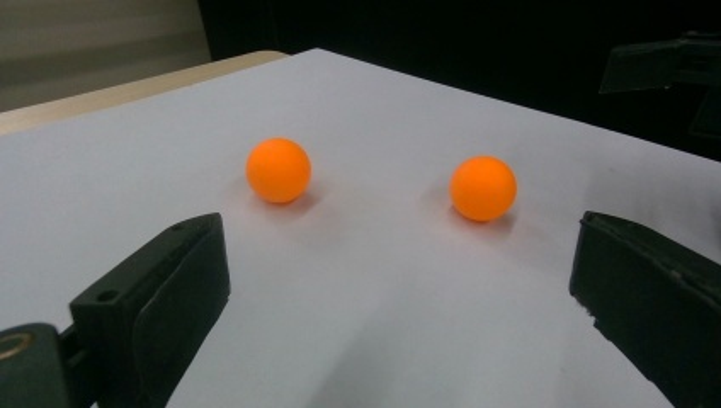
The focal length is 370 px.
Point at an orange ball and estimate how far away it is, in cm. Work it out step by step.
Position in the image: (279, 162)
Opposite edges: (278, 138), (278, 203)
Size in pixels = 203 - 138 = 65 px
Physical size ≈ 3.9 cm
Depth = focal length · physical size / size in pixels = 370 · 3.9 / 65 = 22.2 cm
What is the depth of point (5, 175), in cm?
24.1
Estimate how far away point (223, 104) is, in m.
0.351
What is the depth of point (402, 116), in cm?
35.6
